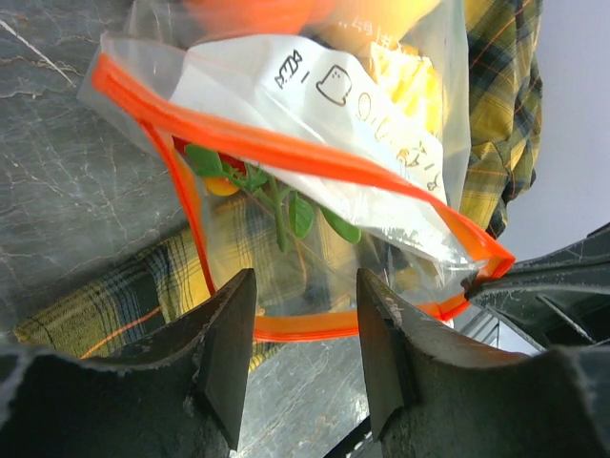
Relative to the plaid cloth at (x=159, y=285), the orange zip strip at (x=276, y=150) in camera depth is closer.
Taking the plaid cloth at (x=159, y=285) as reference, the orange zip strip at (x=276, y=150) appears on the right side in the photo.
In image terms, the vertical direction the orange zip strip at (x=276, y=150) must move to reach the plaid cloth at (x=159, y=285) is down.
